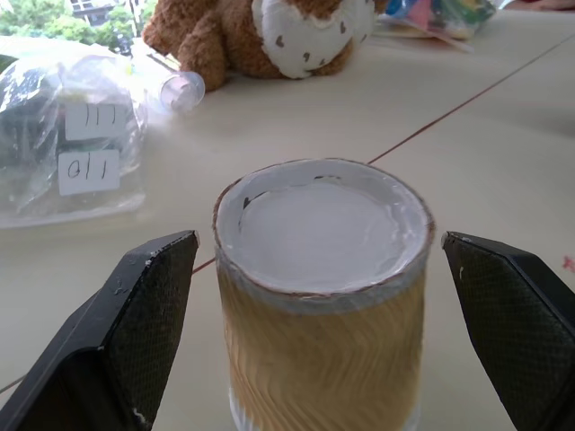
excess range of the surface at (172, 119) relative to the surface at (297, 399) - 25.8cm
excess range of the surface at (460, 130) relative to the surface at (118, 219) - 5.5cm
excess range of the surface at (96, 114) relative to the surface at (488, 362) - 15.8cm
